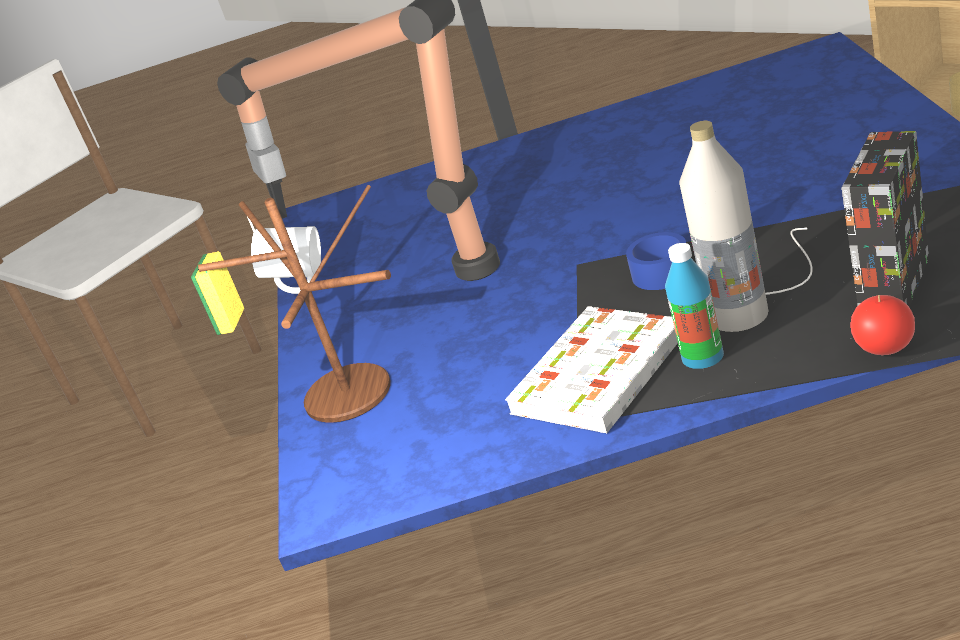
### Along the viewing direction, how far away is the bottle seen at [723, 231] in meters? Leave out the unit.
1.73

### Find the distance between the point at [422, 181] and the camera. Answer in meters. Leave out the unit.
2.56

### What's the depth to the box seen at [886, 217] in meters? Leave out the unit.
1.65

